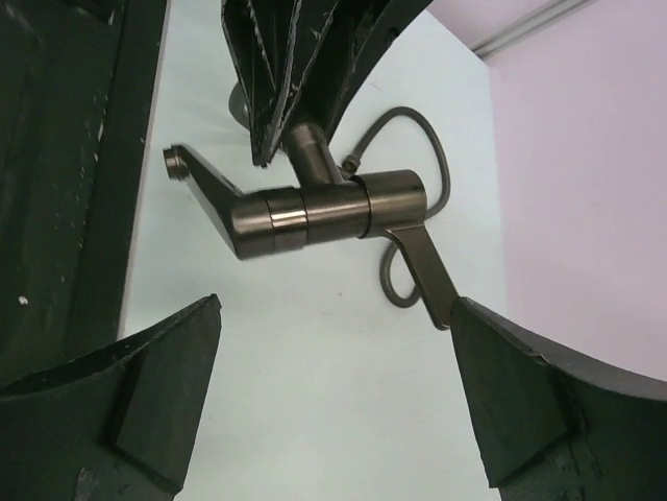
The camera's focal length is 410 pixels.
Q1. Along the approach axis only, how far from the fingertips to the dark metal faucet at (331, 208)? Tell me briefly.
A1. 33 mm or so.

